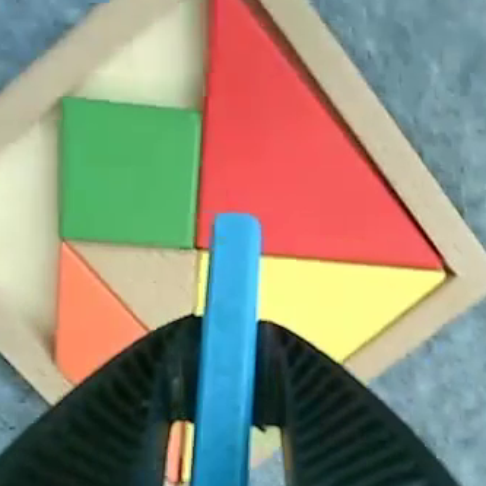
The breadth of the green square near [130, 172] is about 0.035m.
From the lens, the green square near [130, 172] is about 0.166m away.
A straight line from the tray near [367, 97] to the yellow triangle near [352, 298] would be 0.054m long.
